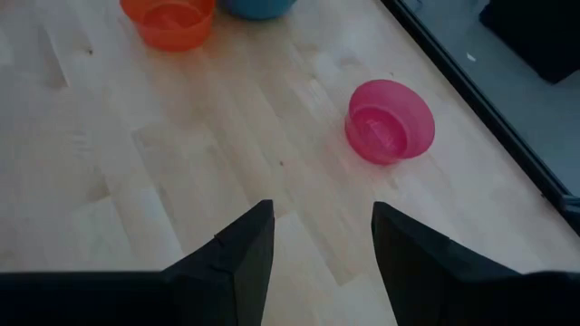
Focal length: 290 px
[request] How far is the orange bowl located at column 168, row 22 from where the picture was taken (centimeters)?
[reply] 42.8
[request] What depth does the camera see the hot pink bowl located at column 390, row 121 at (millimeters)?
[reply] 428
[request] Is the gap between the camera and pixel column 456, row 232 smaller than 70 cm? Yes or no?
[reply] Yes
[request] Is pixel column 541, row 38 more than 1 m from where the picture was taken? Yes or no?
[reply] Yes
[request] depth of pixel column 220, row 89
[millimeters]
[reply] 400
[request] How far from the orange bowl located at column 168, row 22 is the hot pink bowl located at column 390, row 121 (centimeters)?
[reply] 35.6
